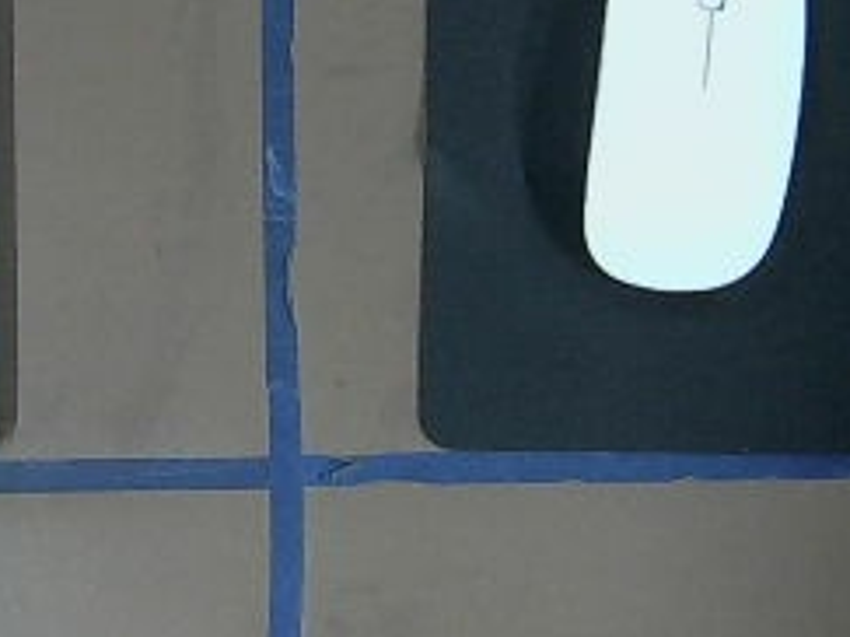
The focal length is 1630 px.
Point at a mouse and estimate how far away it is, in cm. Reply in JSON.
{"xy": [697, 89], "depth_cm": 46.8}
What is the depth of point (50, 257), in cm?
49.5
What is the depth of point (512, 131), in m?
0.492
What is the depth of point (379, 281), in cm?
49.6
